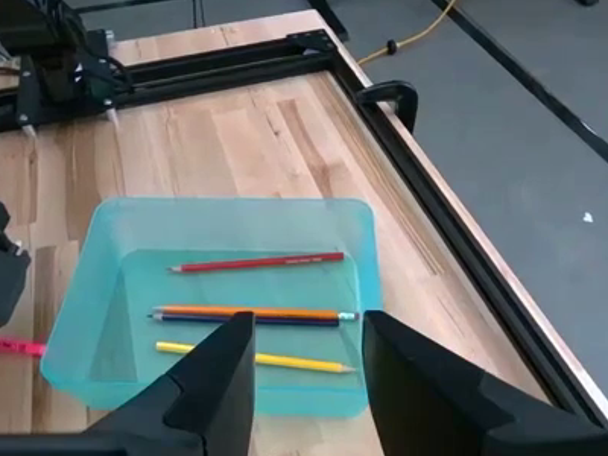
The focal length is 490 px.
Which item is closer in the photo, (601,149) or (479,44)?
(601,149)

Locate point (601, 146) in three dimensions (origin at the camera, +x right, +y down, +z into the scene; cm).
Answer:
(113.8, -31.1, 198.6)

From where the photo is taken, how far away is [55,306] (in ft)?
1.483

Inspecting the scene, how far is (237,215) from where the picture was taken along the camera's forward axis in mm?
478

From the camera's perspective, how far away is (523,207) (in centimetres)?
175.9

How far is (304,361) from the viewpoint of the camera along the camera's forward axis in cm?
42.1

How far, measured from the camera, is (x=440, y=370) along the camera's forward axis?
0.078 metres

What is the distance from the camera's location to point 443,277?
48.6 centimetres

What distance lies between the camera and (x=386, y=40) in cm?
248.8

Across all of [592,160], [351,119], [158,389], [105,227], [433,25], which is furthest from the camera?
[433,25]

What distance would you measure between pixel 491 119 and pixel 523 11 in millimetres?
1005

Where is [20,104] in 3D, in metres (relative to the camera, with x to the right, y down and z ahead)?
(-0.366, -0.160, 0.616)

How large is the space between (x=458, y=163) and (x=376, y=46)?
0.867 meters

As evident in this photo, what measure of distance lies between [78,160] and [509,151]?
173.8 centimetres

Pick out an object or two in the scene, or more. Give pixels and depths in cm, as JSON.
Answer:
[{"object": "green tray", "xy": [108, 291], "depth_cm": 45.5}]

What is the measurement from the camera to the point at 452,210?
529mm

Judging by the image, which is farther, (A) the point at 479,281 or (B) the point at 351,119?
(B) the point at 351,119

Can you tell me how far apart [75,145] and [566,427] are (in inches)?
25.59
